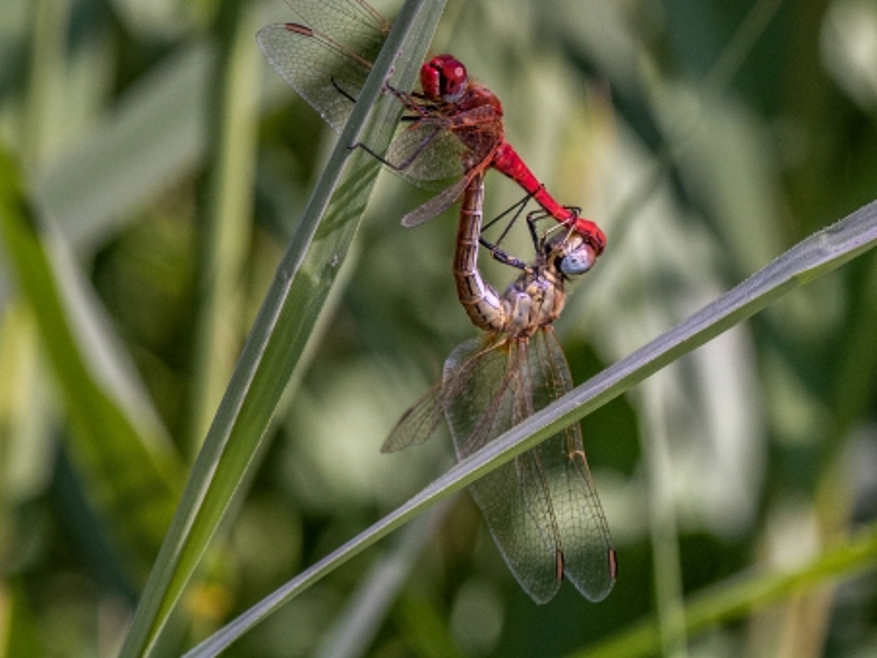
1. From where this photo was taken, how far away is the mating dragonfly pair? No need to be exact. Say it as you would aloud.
one hundred seventy-three millimetres
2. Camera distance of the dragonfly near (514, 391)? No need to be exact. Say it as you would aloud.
one hundred seventy-five millimetres
